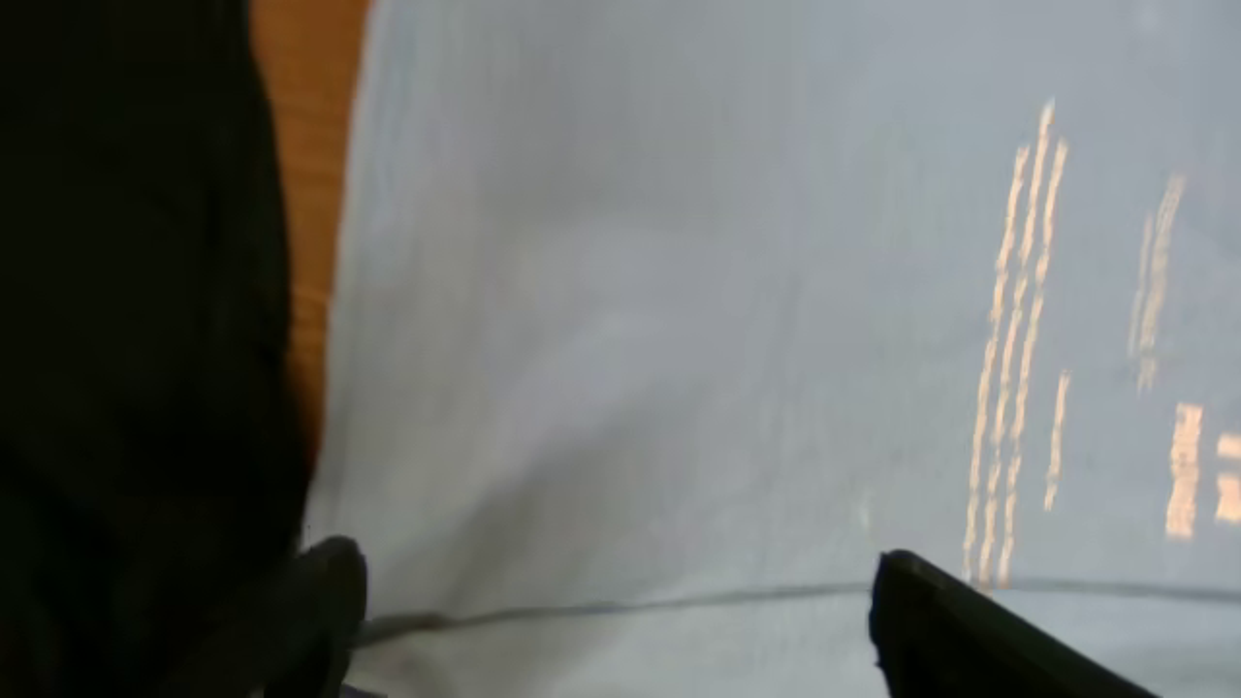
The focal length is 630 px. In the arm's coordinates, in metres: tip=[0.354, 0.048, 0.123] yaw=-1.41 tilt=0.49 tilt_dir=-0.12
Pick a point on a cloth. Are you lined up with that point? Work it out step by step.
Cloth: pixel (669, 320)
Spot straight below the gripper: (566, 447)
Offset right in the picture ≈ 0.037 m
Offset up in the picture ≈ 0.046 m
Picture right, in the arm's axes = (cos(yaw), sin(yaw)) = (cos(-1.41), sin(-1.41)) = (0.160, -0.987)
Picture up, in the arm's axes = (-sin(yaw), cos(yaw)) = (0.987, 0.160)
Move = offset right · picture right + offset up · picture up = 0.037 · (0.160, -0.987) + 0.046 · (0.987, 0.160) = (0.051, -0.029) m
New position = tip + move = (0.354, 0.048) + (0.051, -0.029) = (0.405, 0.019) m
Length of the move = √(0.051² + (-0.029)²) = 0.059 m
Lined up (within 0.02 m)? 0.059 ≥ 0.02, so no
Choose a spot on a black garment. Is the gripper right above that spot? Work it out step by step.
Black garment: pixel (158, 472)
Spot straight below the gripper: (566, 447)
Offset right in the picture ≈ -0.127 m
Offset up in the picture ≈ -0.005 m
Picture right, in the arm's axes = (cos(yaw), sin(yaw)) = (cos(-1.41), sin(-1.41)) = (0.160, -0.987)
Picture up, in the arm's axes = (-sin(yaw), cos(yaw)) = (0.987, 0.160)
Move = offset right · picture right + offset up · picture up = -0.127 · (0.160, -0.987) + (-0.005) · (0.987, 0.160) = (-0.025, 0.125) m
New position = tip + move = (0.354, 0.048) + (-0.025, 0.125) = (0.329, 0.173) m
Length of the move = √((-0.025)² + 0.125²) = 0.127 m
Lined up (within 0.02 m)? 0.127 ≥ 0.02, so no
